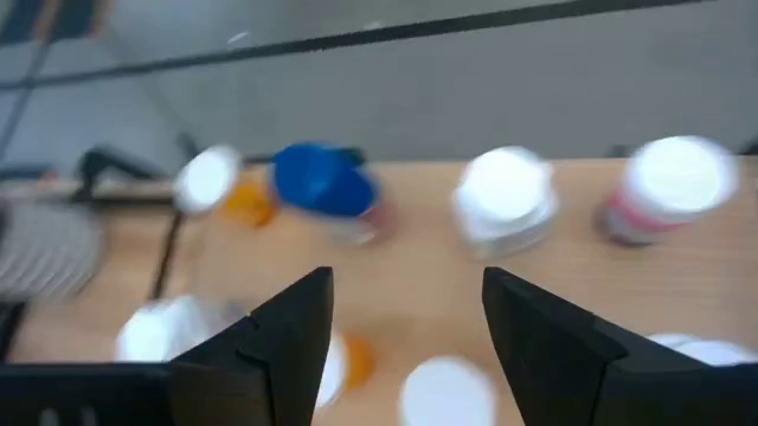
Seen by the camera, which item is not farther left, the orange bottle at (219, 184) or the pink bottle at (669, 184)? -> the pink bottle
In a left-right flipped copy of this picture, which side would the pink bottle at (669, 184) be on relative to the rounded blue bottle at (320, 179), left or right? -> left
Does moving the orange bottle at (219, 184) to the image centre require decreasing its x-coordinate? -> no
If the camera's near clipping plane were pushed steadily outward, which of the pink bottle at (669, 184) or the orange bottle at (219, 184) would get clipped first? -> the pink bottle
In a depth map where nearer surfaces are rendered brighter, which of the orange bottle at (219, 184) or the pink bottle at (669, 184) would appear brighter? -> the pink bottle
